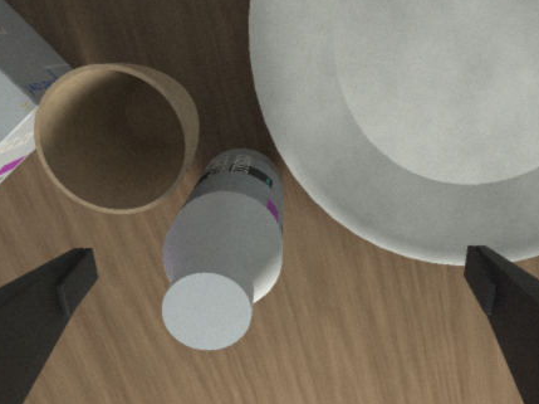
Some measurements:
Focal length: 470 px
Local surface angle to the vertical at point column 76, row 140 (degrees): 7
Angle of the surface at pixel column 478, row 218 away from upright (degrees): 66
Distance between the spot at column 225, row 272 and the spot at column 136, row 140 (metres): 0.141
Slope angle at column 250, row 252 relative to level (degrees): 66
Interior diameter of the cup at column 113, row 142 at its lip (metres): 0.060
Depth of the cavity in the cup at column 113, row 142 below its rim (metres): 0.073
